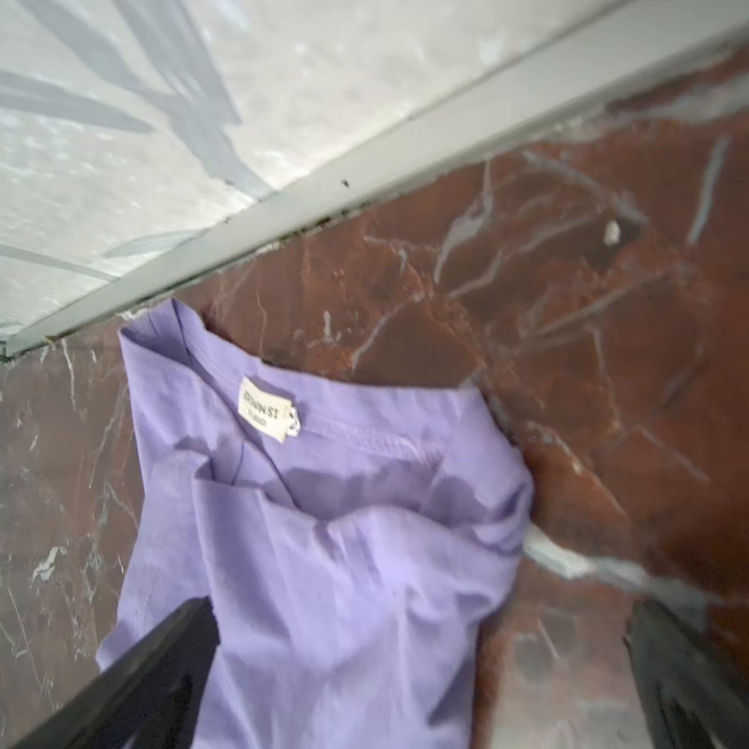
from the fingertips, is the purple shirt near 346,537 under 3 centimeters away
Write 1 for yes and 0 for no.
Answer: 0
